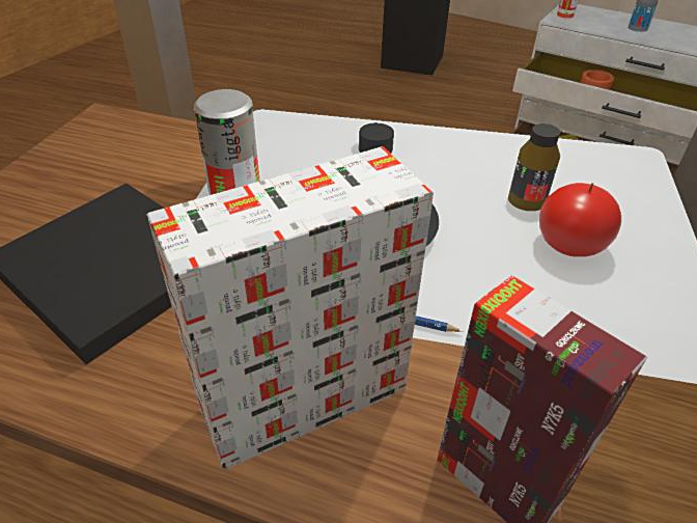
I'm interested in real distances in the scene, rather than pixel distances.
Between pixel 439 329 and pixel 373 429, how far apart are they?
12.5cm

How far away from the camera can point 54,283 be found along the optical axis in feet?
1.854

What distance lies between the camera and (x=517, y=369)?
34.1 centimetres

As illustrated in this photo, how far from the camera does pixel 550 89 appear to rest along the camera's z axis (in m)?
1.984

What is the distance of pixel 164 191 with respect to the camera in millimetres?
725

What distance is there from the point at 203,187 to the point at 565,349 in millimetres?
533

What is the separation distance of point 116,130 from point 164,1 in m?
1.058

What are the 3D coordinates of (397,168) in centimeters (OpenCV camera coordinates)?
(3.2, -6.2, 38.7)

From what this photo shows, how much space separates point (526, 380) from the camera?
339 mm

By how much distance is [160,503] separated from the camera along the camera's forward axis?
48.41 inches

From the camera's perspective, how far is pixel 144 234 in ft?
2.049

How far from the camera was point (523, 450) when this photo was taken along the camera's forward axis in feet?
1.224

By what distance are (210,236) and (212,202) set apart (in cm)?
3.2

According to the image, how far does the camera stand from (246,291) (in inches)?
13.44

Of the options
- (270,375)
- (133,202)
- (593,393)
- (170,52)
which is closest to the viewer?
(593,393)

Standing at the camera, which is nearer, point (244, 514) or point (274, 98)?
point (244, 514)

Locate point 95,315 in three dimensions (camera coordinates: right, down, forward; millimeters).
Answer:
(-239, 51, 535)

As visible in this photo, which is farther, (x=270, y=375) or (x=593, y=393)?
(x=270, y=375)

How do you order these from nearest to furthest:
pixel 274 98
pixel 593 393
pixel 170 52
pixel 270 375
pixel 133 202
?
pixel 593 393
pixel 270 375
pixel 133 202
pixel 170 52
pixel 274 98

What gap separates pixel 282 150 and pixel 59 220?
304mm

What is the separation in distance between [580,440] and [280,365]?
193 millimetres

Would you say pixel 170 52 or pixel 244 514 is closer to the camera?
pixel 244 514

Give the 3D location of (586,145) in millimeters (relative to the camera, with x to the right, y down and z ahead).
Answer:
(328, -160, 819)
